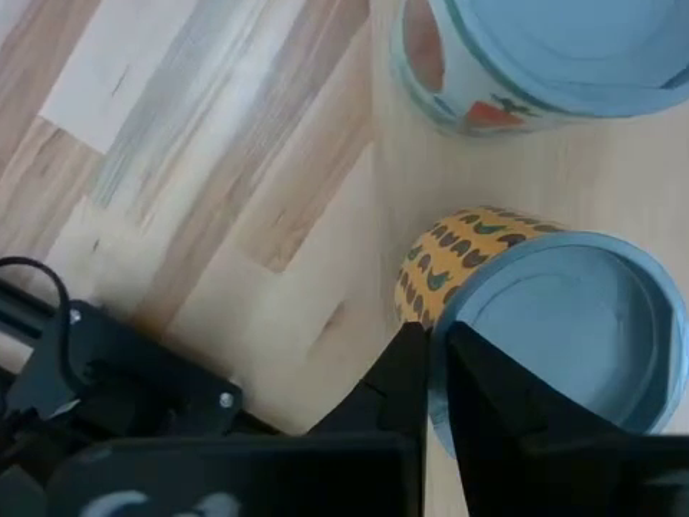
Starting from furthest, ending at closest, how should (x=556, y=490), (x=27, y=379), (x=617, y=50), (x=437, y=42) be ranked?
(x=27, y=379) → (x=437, y=42) → (x=617, y=50) → (x=556, y=490)

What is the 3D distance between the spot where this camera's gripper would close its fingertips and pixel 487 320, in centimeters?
1.6

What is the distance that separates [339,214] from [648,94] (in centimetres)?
24.5

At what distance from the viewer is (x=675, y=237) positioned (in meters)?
0.169

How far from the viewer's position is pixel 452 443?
0.093 metres

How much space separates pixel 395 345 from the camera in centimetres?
9.2

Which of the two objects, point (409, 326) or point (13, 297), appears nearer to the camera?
point (409, 326)

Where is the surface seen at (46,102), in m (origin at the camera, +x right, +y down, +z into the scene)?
(-0.181, -0.095, 0.303)

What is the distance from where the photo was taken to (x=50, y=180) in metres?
0.312

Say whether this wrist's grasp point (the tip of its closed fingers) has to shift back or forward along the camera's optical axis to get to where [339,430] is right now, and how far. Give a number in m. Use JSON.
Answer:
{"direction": "back", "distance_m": 0.048}

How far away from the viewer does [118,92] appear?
302 millimetres

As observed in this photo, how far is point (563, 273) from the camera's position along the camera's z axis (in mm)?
110

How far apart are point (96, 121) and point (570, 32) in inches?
11.80

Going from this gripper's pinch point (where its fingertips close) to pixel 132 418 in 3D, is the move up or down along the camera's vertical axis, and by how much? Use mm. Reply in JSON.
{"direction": "down", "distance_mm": 69}

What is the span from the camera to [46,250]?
0.321 m

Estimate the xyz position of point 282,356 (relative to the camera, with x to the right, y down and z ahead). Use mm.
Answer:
(-43, 70, 336)

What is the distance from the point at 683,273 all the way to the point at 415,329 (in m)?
0.141

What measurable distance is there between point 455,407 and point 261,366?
0.266 meters

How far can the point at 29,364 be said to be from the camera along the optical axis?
30.0 centimetres

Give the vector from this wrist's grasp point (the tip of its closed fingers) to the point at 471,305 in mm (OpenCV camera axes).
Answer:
(9, -9, 1)

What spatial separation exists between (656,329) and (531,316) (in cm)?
3.1

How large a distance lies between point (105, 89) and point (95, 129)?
0.025 m

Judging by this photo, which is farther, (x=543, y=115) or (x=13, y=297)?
(x=13, y=297)

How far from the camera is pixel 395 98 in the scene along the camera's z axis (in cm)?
16.2

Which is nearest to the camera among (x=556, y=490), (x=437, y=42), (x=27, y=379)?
(x=556, y=490)

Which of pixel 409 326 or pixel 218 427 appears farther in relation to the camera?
pixel 218 427

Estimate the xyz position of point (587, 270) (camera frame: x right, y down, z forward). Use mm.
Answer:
(60, 3, 109)
